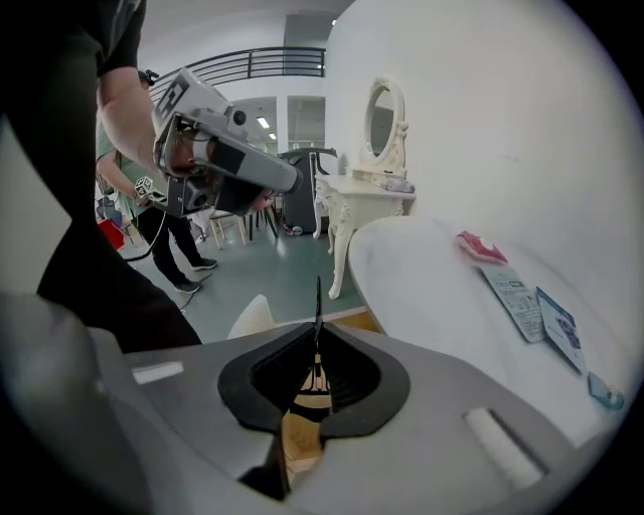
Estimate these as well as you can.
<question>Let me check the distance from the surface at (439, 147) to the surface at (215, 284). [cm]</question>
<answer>Taking depth into account, the surface at (439, 147) and the surface at (215, 284) are 187.9 cm apart.</answer>
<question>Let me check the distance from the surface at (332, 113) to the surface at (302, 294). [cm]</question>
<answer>Taking depth into account, the surface at (332, 113) and the surface at (302, 294) are 276.3 cm apart.</answer>
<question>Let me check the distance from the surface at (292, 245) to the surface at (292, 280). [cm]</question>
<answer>Taking depth into account, the surface at (292, 245) and the surface at (292, 280) are 58.7 cm apart.</answer>
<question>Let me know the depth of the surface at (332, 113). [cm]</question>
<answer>The camera is separated from the surface at (332, 113) by 195.4 cm.</answer>
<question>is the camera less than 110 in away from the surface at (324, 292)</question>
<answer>yes</answer>
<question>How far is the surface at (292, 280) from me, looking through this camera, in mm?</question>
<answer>Looking through the camera, the surface at (292, 280) is about 1300 mm away.</answer>
